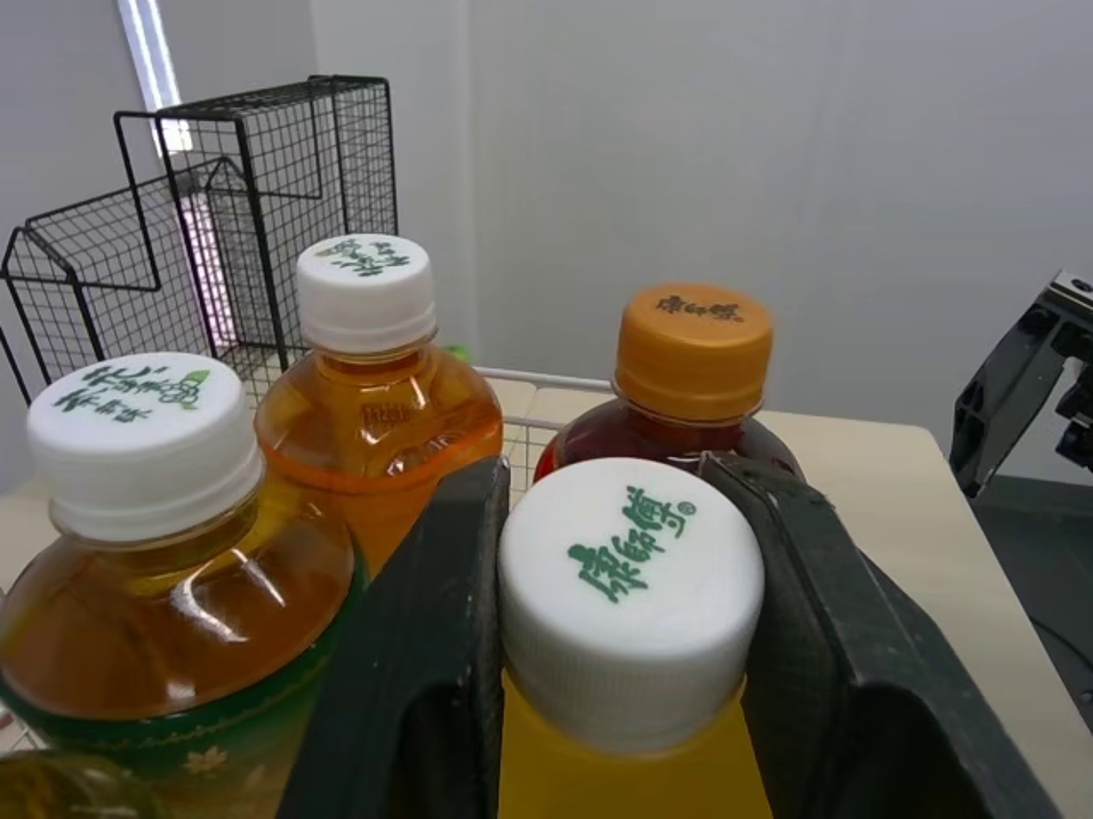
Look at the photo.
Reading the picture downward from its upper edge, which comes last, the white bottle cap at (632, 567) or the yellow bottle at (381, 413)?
the white bottle cap
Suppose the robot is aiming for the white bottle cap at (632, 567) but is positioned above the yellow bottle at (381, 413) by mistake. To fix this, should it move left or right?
right
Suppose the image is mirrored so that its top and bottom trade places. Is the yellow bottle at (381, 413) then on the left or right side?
left
